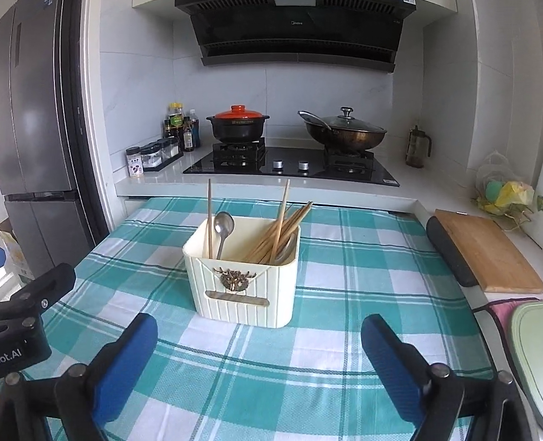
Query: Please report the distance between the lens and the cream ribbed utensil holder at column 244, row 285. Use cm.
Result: About 34.5 cm
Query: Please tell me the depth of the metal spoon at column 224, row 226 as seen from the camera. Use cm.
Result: About 44.1 cm
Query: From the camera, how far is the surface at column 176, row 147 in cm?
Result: About 109.3 cm
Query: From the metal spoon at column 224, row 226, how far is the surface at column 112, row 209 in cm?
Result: About 63.6 cm
